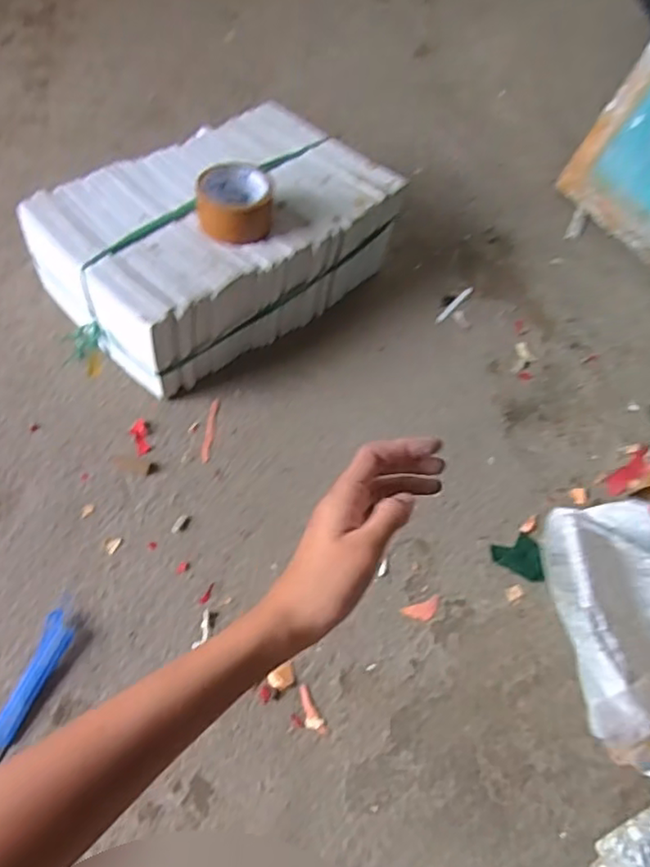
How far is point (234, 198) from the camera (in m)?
0.73
